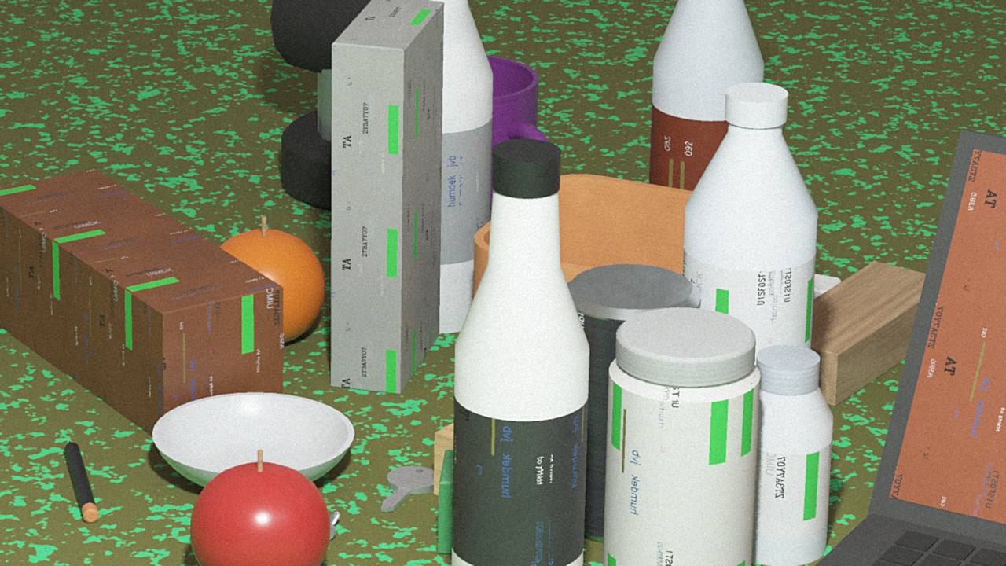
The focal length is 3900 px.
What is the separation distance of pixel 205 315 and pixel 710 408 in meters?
0.313

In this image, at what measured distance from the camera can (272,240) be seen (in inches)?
81.47

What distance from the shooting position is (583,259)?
213.0 centimetres

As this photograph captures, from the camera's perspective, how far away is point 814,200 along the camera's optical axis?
2.310 meters

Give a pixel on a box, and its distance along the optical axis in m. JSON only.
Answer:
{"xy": [133, 299], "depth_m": 1.964}

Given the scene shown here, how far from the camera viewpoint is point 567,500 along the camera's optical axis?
1.744 meters

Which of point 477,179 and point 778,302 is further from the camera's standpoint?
point 477,179

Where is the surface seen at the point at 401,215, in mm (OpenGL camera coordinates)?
(-52, 35, -1994)

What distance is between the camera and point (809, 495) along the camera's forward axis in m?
1.841

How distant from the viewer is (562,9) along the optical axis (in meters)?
2.642

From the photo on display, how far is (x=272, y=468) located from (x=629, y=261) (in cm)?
37.8

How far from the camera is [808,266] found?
1.897 meters

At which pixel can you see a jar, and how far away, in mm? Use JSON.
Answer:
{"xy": [681, 441], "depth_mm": 1765}

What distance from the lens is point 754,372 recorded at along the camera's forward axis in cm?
178.5

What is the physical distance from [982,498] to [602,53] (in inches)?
29.98

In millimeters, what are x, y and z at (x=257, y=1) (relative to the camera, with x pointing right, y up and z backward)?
(-167, 191, -2647)

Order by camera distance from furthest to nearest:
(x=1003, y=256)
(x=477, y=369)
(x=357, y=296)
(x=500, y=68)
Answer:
(x=500, y=68) > (x=357, y=296) > (x=1003, y=256) > (x=477, y=369)

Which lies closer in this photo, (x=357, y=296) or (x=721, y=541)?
(x=721, y=541)

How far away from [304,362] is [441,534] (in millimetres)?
243
